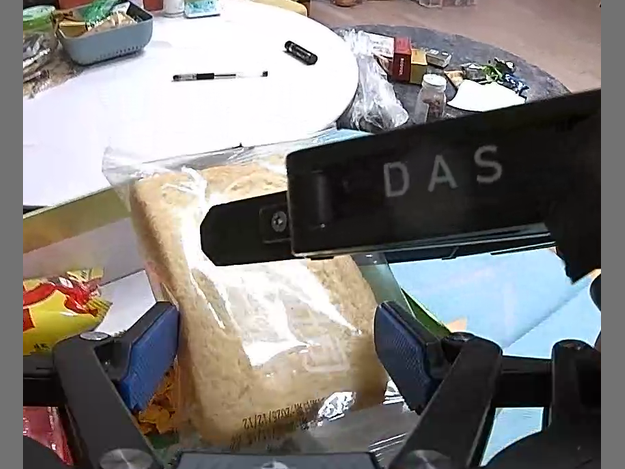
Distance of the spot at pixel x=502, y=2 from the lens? about 279.0 centimetres
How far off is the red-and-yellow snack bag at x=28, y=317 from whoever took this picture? about 19.7 centimetres
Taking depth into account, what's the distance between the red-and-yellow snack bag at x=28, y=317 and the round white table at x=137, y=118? about 49.5 centimetres
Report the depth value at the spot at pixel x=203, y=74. about 74.5 centimetres
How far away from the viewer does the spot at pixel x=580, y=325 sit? about 29.3 centimetres
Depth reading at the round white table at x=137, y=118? about 64.1 centimetres
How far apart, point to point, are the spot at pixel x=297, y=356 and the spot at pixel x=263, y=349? about 1.0 centimetres
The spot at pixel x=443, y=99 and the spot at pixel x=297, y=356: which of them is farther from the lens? the spot at pixel x=443, y=99
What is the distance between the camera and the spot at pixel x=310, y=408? about 14.1 centimetres
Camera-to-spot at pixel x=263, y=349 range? about 14.2 centimetres
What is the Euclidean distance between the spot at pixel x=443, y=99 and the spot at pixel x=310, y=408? about 73.7 centimetres
